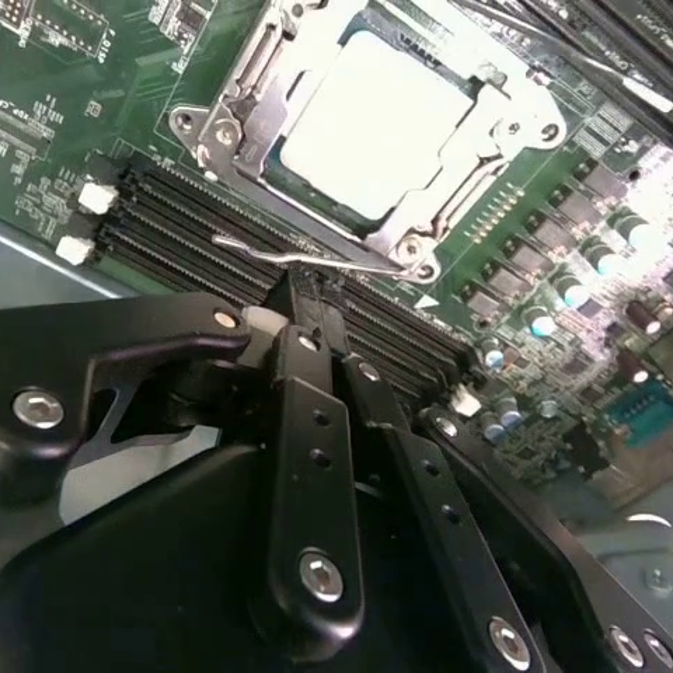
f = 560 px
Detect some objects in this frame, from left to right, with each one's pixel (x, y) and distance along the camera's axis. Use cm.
1. cylindrical capacitor: [492, 354]; 20.1 cm
2. cylindrical capacitor: [494, 431]; 22.2 cm
3. cylindrical capacitor: [509, 412]; 21.7 cm
4. cylindrical capacitor: [540, 323]; 19.2 cm
5. cylindrical capacitor: [548, 408]; 22.2 cm
6. cylindrical capacitor: [572, 292]; 18.4 cm
7. cylindrical capacitor: [606, 261]; 17.8 cm
8. cylindrical capacitor: [631, 366]; 20.1 cm
9. cylindrical capacitor: [637, 311]; 19.2 cm
10. cylindrical capacitor: [644, 236]; 17.2 cm

